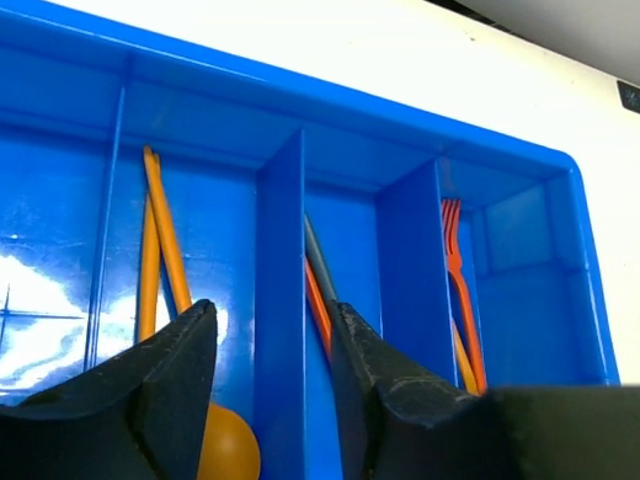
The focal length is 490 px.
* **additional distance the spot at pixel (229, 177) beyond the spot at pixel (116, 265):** 4.2 centimeters
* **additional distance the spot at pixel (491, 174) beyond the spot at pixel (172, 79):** 8.9 centimeters
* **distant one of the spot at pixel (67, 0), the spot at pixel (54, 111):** the spot at pixel (67, 0)
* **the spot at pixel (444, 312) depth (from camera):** 25.0 centimeters
